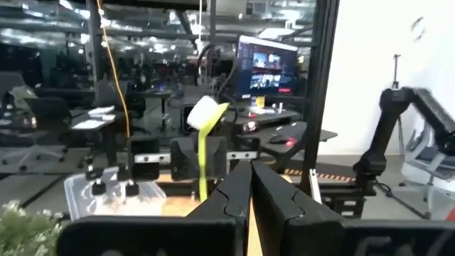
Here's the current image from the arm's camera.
| horizontal and vertical TCP correction for the green leafy plant @ (29, 231) | 32.6 centimeters to the left, then 21.7 centimeters down. |
| forward reach from fingertips to the green leafy plant @ (29, 231) | 18.6 centimeters. |
